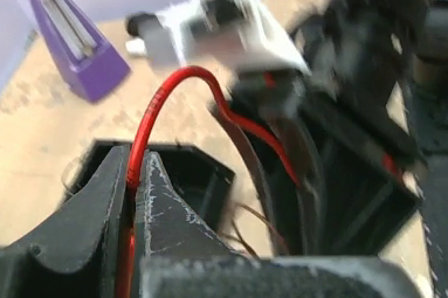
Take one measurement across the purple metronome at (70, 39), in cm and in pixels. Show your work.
True size ≈ 9.1 cm
Edge pixels: (52, 55), (92, 21)
Size in the image = √((92 - 52)² + (55 - 21)²) = 52 px
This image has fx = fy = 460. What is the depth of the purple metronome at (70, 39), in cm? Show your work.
Distance = focal length · true size / size in the image = 460 · 9.1 / 52 = 80.5 cm
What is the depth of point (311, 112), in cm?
20.8
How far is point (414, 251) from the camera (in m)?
0.44
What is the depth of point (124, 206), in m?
0.10
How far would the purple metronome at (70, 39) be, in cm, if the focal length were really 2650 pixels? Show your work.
Distance = focal length · true size / size in the image = 2650 · 9.1 / 52 = 463.8 cm
